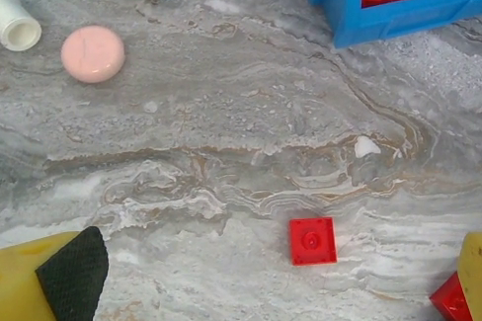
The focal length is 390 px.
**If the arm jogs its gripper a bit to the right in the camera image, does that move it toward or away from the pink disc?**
away from

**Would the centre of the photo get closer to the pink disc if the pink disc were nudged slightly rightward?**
yes

